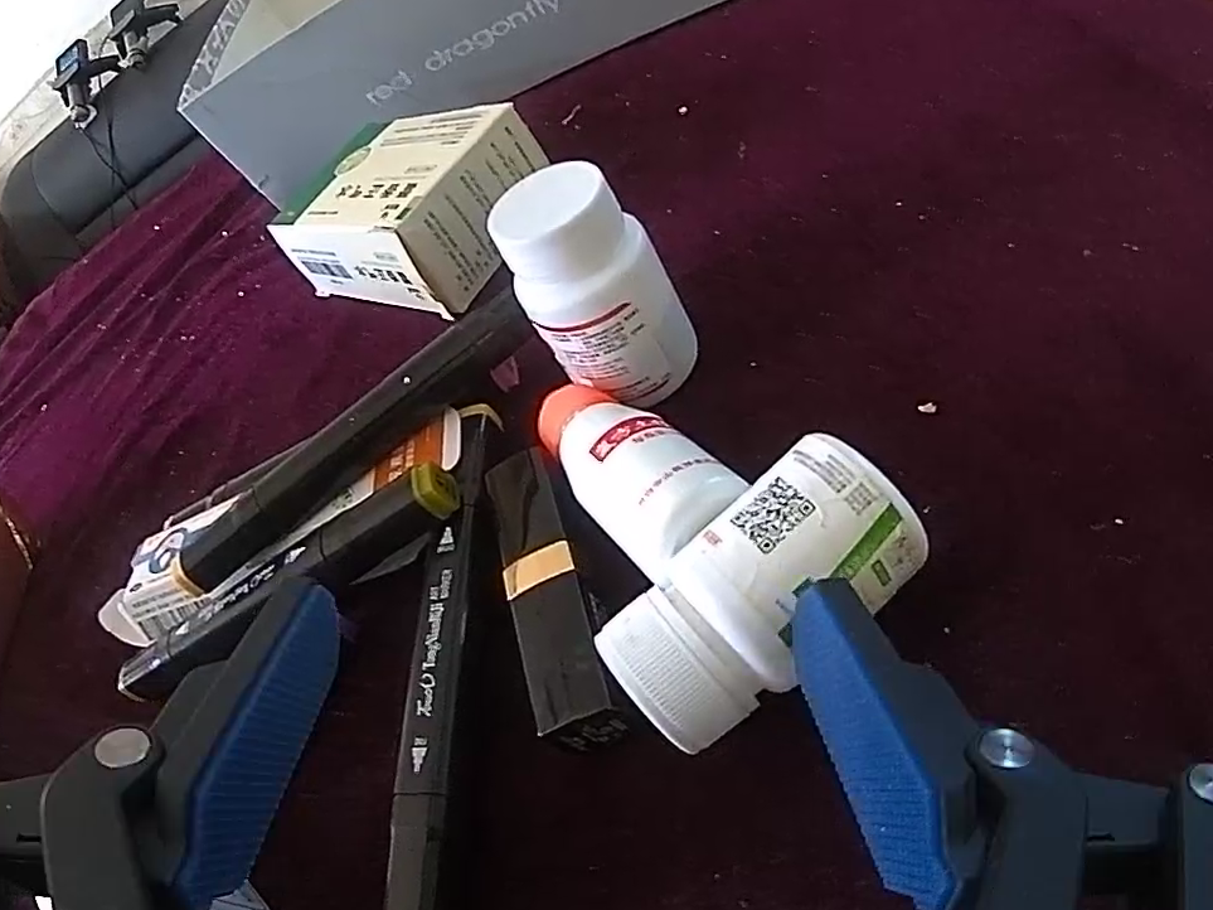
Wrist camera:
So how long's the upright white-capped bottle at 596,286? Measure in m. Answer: 0.064 m
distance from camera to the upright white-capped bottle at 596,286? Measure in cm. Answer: 17.5 cm
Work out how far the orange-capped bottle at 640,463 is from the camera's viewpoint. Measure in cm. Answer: 15.5 cm
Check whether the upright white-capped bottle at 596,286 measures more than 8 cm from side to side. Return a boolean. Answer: false
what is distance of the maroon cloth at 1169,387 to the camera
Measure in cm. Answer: 12.9 cm
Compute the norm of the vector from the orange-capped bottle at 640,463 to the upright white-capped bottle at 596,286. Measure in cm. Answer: 4.4 cm
